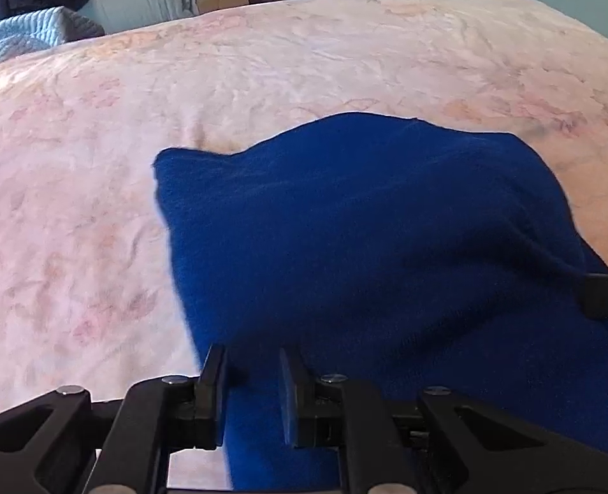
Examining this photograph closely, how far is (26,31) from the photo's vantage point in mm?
736

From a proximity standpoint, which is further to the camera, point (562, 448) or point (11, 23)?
point (11, 23)

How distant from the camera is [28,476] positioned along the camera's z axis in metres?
0.06

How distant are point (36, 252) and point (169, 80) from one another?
246mm

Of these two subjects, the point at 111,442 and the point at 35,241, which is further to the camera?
the point at 35,241

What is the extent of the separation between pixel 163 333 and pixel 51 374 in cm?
6.3

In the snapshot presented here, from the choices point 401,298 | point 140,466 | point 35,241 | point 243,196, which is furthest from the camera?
point 35,241

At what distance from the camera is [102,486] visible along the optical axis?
0.06m

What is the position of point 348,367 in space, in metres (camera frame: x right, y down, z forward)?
(0.016, 0.042, 0.161)

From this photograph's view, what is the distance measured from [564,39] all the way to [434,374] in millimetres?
534

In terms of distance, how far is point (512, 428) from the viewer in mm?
80

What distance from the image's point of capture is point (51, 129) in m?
0.39

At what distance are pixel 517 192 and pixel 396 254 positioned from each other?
0.08 m

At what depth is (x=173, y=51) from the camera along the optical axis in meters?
0.50

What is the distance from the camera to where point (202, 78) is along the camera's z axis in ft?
1.44

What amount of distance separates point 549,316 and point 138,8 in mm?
1827

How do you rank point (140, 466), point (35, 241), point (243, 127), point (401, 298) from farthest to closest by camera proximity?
point (243, 127), point (35, 241), point (401, 298), point (140, 466)

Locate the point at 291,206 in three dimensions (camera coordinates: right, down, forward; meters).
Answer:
(-0.006, -0.019, 0.225)

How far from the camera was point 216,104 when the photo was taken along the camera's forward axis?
0.40 metres

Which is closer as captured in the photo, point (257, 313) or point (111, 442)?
point (111, 442)

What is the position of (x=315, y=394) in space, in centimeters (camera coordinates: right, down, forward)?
(0.3, 3.3, 10.4)

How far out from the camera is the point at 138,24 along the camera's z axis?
1.59 meters

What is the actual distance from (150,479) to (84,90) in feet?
1.58
